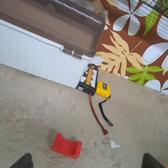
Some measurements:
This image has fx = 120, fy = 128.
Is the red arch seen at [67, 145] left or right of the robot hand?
left
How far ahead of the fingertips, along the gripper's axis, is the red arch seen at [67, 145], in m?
0.132 m
